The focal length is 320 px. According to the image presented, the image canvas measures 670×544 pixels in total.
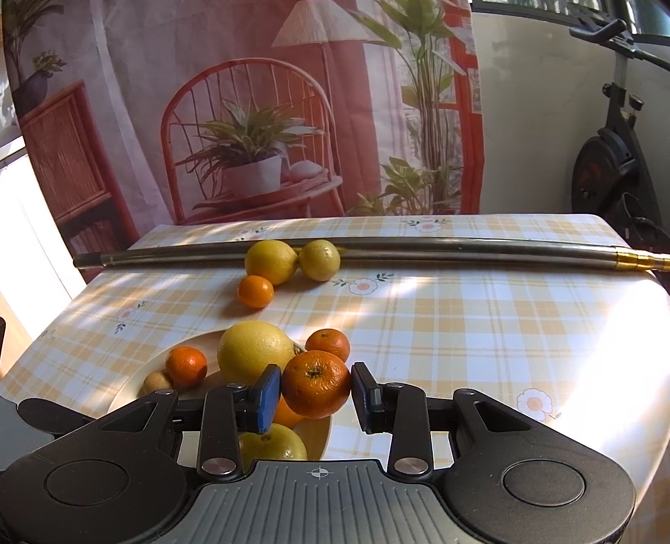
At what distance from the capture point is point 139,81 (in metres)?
0.528

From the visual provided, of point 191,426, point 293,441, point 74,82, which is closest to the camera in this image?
point 191,426

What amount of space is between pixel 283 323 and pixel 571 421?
28.4cm

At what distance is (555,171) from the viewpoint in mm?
1141

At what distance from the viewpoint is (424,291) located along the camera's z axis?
339 millimetres

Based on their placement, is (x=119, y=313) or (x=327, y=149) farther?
(x=327, y=149)

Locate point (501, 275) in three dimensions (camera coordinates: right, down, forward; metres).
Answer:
(0.190, 0.001, 0.338)

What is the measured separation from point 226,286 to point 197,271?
0.083 meters

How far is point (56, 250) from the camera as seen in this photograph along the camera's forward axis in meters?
0.969

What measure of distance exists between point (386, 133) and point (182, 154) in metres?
0.512

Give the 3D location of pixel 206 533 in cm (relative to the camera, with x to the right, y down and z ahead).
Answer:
(-1.9, 4.0, 3.5)

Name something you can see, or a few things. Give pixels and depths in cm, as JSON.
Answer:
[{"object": "mandarin", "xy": [316, 384], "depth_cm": 12.6}, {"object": "checked bench", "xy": [462, 330], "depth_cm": 28.3}]

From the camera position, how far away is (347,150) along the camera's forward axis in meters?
0.800

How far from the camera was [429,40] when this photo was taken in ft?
2.295

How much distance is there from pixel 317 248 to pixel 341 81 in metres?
0.552

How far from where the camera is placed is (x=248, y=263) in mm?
368

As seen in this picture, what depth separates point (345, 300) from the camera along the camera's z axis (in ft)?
1.136

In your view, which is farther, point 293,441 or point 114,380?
point 114,380
